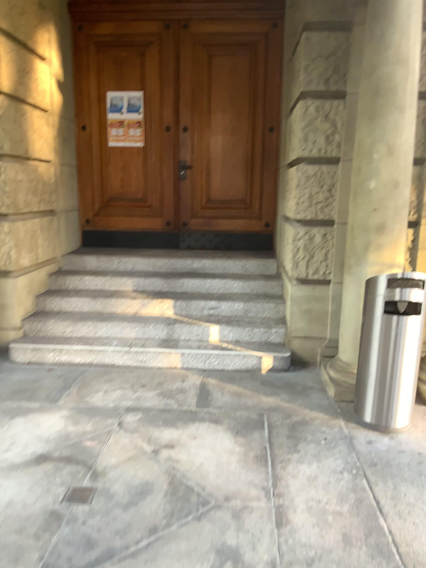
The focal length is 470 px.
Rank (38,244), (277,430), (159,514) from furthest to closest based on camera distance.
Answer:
(38,244), (277,430), (159,514)

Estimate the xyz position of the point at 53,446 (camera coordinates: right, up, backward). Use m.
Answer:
(-0.94, -0.99, -2.77)

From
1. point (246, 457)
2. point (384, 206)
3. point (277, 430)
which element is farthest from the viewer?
point (384, 206)

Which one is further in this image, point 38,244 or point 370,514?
point 38,244

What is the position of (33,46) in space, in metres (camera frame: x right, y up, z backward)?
(-1.68, 2.17, -4.40)

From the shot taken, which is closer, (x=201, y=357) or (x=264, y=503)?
(x=264, y=503)

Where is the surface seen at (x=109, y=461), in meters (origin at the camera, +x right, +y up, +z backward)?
(-0.58, -1.03, -2.63)

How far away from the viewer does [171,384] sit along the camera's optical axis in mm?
3650

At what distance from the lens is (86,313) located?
4.48 m

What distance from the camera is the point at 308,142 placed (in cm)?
406

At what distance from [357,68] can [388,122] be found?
1.56ft

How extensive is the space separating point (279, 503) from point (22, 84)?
4000mm

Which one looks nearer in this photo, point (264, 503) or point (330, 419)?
point (264, 503)

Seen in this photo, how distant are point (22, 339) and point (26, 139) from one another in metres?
1.83

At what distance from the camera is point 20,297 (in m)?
4.38

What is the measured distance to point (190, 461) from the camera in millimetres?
2652

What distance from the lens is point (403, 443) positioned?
288 centimetres

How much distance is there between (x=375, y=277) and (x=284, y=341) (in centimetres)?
141

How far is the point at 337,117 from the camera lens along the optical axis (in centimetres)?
363

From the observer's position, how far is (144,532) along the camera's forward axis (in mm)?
2100

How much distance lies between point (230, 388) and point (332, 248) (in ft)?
4.51

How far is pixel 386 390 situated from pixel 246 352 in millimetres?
1377

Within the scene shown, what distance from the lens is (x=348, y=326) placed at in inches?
140
